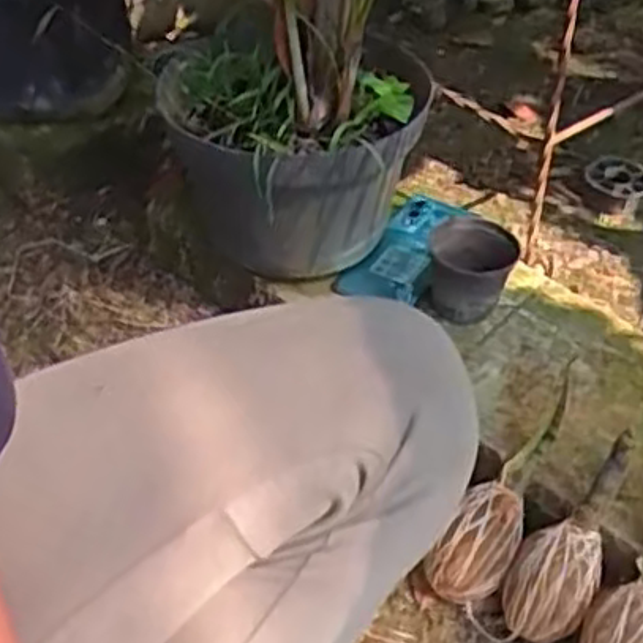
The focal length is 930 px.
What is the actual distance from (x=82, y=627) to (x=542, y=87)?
1.020m

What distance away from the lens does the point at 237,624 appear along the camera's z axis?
43.8cm

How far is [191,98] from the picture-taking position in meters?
0.809

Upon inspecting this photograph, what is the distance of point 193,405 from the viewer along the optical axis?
454mm

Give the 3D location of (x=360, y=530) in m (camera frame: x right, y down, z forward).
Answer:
(0.019, 0.101, 0.450)

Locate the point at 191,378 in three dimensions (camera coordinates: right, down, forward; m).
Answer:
(-0.065, 0.029, 0.466)

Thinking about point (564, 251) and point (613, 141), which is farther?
point (613, 141)

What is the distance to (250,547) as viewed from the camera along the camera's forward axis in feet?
1.392

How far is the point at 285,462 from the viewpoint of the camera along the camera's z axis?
431 millimetres

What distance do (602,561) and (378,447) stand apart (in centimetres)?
28.2

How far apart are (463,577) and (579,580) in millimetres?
79

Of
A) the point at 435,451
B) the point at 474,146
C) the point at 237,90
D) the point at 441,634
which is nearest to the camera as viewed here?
the point at 435,451

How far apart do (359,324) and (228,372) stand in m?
0.075

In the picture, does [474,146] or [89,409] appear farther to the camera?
[474,146]

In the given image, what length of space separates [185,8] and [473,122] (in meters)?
0.479

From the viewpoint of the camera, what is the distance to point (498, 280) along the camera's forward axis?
748 millimetres

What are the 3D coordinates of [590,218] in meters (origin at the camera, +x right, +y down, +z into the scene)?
(0.300, -0.115, 1.038)

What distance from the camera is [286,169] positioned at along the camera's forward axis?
0.706 metres

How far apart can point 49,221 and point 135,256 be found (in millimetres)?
113

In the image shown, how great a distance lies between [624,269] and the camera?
968 millimetres

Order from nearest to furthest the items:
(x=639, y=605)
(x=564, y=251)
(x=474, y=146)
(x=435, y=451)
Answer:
(x=435, y=451)
(x=639, y=605)
(x=564, y=251)
(x=474, y=146)

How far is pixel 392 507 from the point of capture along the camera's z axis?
45.6cm

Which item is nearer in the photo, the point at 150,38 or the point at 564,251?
the point at 564,251
